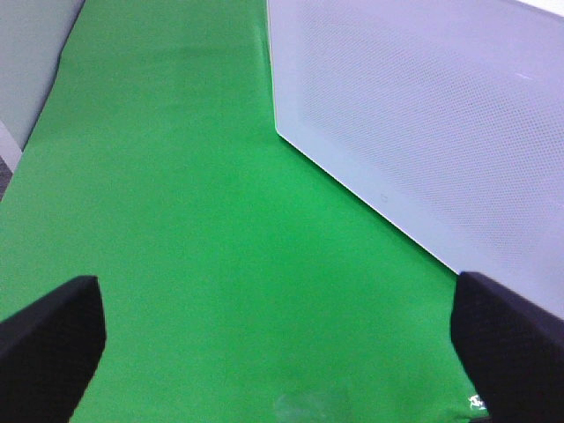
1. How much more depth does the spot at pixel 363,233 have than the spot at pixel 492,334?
Roughly 34.2 centimeters.
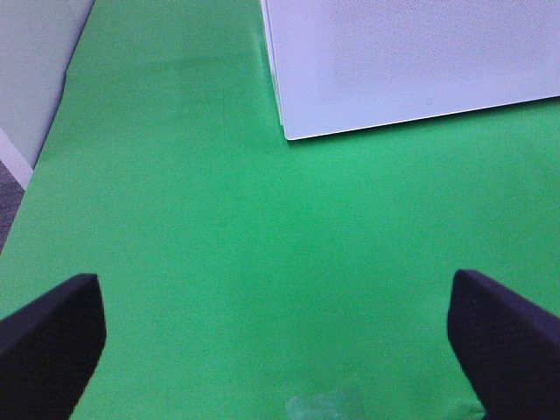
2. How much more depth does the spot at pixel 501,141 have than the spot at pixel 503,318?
Roughly 40.5 centimeters.
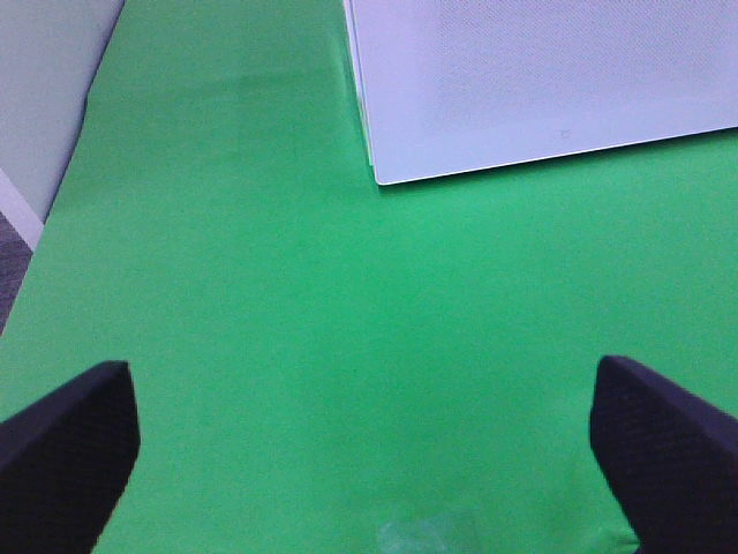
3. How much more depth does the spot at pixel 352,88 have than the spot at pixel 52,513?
Roughly 58.3 centimeters.
